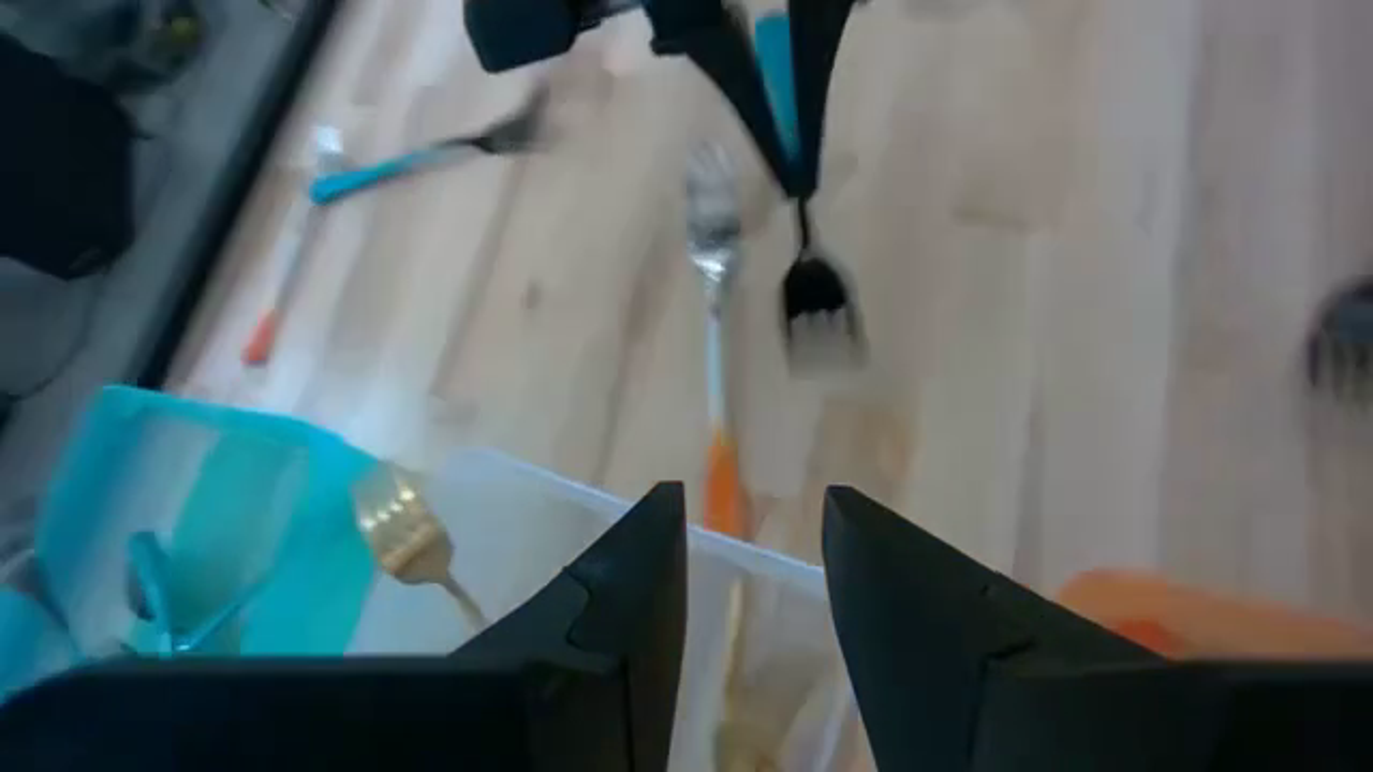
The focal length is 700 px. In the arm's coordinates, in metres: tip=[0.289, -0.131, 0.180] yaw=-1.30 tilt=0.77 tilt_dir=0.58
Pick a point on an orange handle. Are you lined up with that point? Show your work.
Orange handle: pixel (726, 502)
Where the gripper would land if lowered vertically: (856, 607)
Error right in the picture ≈ -0.054 m
Error up in the picture ≈ 0.047 m
Picture right, in the arm's axes = (cos(yaw), sin(yaw)) = (cos(-1.30), sin(-1.30)) = (0.267, -0.964)
Picture up, in the arm's axes = (-sin(yaw), cos(yaw)) = (0.964, 0.267)
Move = error right · picture right + error up · picture up = -0.054 · (0.267, -0.964) + 0.047 · (0.964, 0.267) = (0.031, 0.065) m
Goal = tip + move = (0.289, -0.131) + (0.031, 0.065) = (0.320, -0.066) m
Distance to move = √(0.031² + 0.065²) = 0.072 m
Lined up (within 0.02 m)? 0.072 ≥ 0.02, so no
